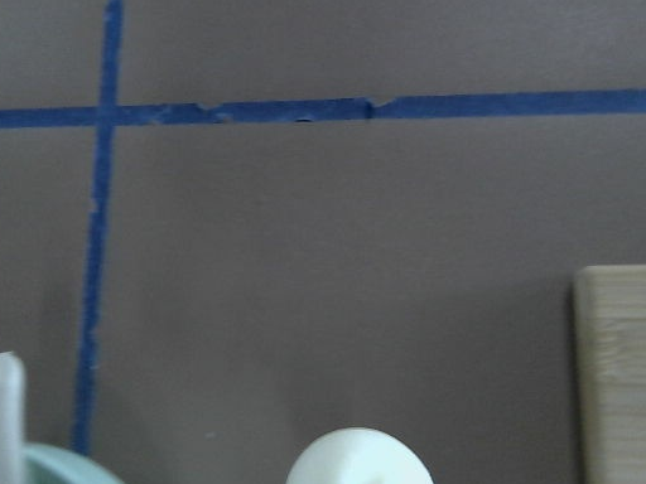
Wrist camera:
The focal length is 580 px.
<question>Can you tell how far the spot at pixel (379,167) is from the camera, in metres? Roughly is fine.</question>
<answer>0.25 m</answer>
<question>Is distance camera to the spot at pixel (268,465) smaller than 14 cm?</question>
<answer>no</answer>
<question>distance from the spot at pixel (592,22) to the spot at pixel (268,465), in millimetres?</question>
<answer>227 mm</answer>
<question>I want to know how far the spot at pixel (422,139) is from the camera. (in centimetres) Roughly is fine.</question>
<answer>25 cm</answer>
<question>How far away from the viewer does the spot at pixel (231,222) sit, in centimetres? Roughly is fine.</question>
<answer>26 cm</answer>
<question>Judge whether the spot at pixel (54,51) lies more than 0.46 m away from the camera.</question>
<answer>no</answer>
